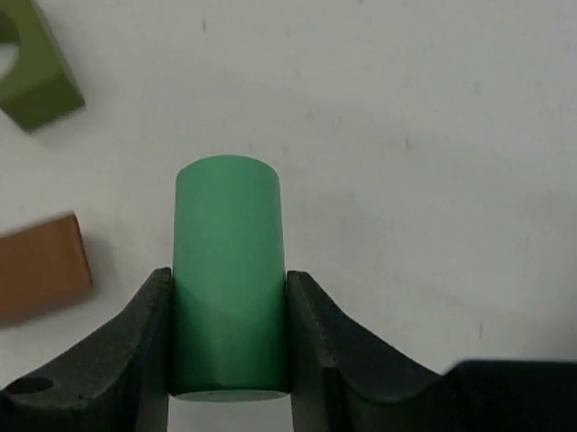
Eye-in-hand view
[request] Find the real distance, not the image one, between the olive block at pixel (20, 68) and the brown-orange block at pixel (18, 271). Answer in a sentence.
[reply] Taking depth into account, the olive block at pixel (20, 68) and the brown-orange block at pixel (18, 271) are 3.2 in apart.
[request] What depth does the camera see the brown-orange block at pixel (18, 271) at? Answer in a sentence.
[reply] The range from the camera to the brown-orange block at pixel (18, 271) is 7.4 in.
[request] I want to know how far the mint-green cylinder at pixel (227, 268) is from the surface at (271, 119). Answer in a sentence.
[reply] From the mint-green cylinder at pixel (227, 268) to the surface at (271, 119) it is 4.5 in.
[request] What distance is the surface at (47, 8) from the camera at? Answer in a sentence.
[reply] Along the camera's viewing axis, the surface at (47, 8) is 9.8 in out.
